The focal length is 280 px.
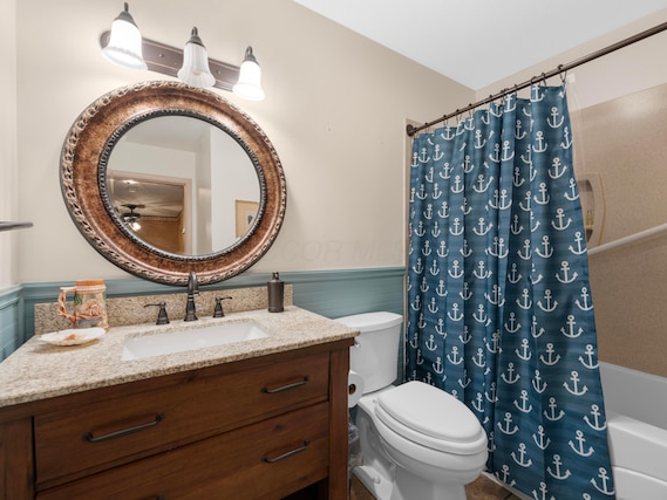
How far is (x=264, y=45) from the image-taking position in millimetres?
1502

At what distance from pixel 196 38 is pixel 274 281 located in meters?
1.08

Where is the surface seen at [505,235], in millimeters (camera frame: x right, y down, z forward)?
(883, -72, 1449)

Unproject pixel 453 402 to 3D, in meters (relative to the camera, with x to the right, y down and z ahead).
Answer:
(0.56, 0.72, 1.34)

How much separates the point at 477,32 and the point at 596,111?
3.12ft

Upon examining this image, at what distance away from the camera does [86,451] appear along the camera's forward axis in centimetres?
67

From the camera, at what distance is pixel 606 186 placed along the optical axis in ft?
6.02

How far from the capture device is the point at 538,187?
4.34ft

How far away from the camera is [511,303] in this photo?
1.47 m

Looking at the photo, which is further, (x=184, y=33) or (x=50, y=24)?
(x=184, y=33)

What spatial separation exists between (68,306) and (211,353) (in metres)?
0.67

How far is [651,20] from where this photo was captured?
64.0 inches

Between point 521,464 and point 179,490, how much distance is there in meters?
1.52

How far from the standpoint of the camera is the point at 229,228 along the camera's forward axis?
55.0 inches

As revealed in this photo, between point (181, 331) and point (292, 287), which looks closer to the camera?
point (181, 331)

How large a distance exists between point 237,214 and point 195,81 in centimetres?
59

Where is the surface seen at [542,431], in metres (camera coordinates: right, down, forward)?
(0.96, 0.83, 1.30)

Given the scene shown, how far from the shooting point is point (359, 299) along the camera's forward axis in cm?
183

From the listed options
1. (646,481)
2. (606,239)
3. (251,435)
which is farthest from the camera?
(606,239)

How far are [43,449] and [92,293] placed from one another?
55 cm

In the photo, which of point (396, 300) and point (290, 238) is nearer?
point (290, 238)

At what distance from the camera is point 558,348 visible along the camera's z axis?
1.28 metres

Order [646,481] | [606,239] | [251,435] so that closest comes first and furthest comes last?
[251,435] → [646,481] → [606,239]
